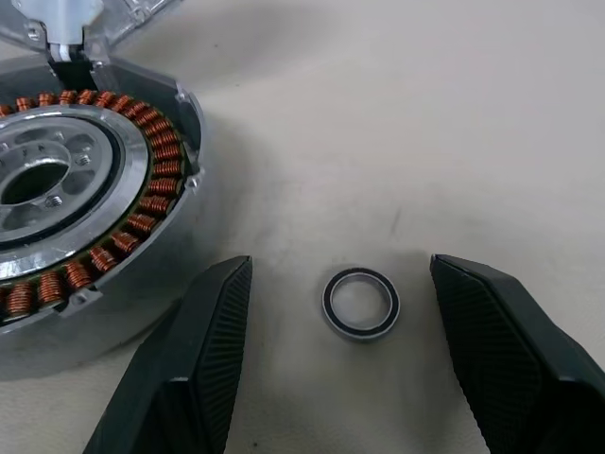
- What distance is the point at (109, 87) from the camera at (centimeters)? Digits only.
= 12.3
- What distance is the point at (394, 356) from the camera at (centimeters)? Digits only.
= 9.2
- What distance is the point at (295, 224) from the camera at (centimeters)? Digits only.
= 11.6
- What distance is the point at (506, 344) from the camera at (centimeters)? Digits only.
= 6.6
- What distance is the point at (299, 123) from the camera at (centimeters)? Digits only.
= 14.0
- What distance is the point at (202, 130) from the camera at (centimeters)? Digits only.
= 9.7
